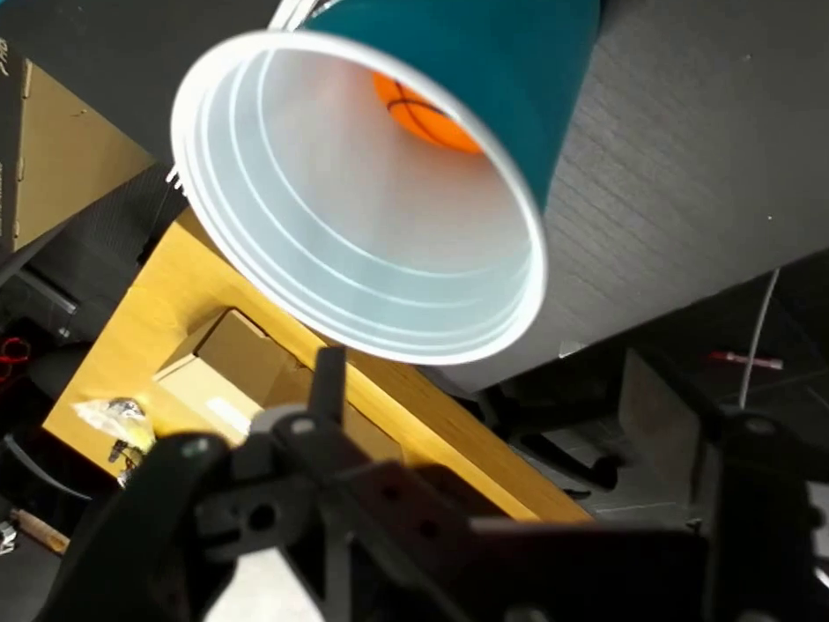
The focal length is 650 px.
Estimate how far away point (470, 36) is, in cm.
13.4
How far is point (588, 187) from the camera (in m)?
0.264
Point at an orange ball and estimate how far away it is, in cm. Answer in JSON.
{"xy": [424, 116], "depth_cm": 20.8}
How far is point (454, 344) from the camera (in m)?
0.174
